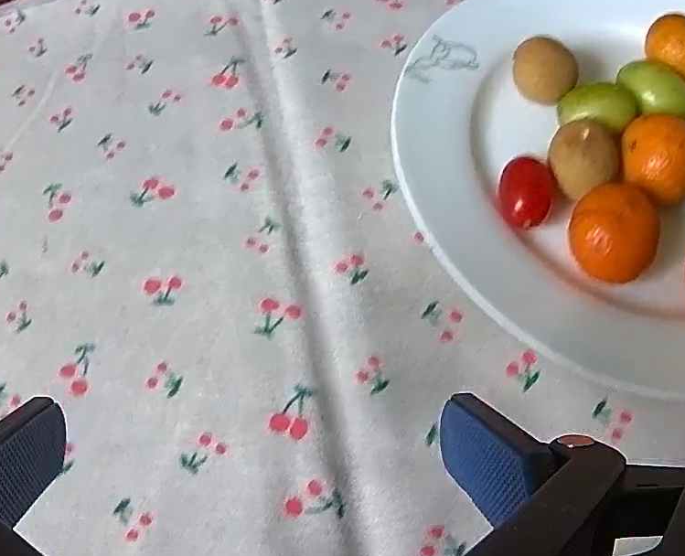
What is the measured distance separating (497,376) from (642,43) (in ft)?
0.580

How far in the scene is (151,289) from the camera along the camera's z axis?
0.785ft

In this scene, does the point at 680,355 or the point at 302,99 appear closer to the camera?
the point at 680,355

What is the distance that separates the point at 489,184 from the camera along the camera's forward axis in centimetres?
24.5

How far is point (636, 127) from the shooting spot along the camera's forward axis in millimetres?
229

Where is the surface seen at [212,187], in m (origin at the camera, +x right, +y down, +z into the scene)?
(-0.050, -0.035, 0.260)

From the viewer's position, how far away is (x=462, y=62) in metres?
0.270

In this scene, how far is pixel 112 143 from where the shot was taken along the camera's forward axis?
276 mm

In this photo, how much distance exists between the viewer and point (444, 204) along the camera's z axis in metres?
0.235

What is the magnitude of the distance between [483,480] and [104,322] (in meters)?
0.156

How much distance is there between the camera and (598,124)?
9.03 inches

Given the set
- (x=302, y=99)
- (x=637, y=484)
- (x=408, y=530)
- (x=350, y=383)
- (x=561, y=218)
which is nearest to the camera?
(x=637, y=484)

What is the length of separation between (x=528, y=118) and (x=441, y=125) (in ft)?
0.126

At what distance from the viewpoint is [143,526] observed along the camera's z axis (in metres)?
0.196

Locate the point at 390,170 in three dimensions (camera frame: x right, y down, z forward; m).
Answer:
(0.019, -0.041, 0.260)

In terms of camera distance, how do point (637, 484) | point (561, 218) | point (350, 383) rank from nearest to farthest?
point (637, 484) → point (350, 383) → point (561, 218)

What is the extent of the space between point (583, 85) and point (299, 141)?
115mm

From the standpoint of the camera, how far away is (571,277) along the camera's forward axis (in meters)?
0.225

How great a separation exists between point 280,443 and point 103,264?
0.098 meters

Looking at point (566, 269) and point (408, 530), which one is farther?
point (566, 269)

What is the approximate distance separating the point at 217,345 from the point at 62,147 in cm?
12.3

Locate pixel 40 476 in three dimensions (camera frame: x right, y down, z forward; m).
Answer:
(-0.059, 0.041, 0.122)
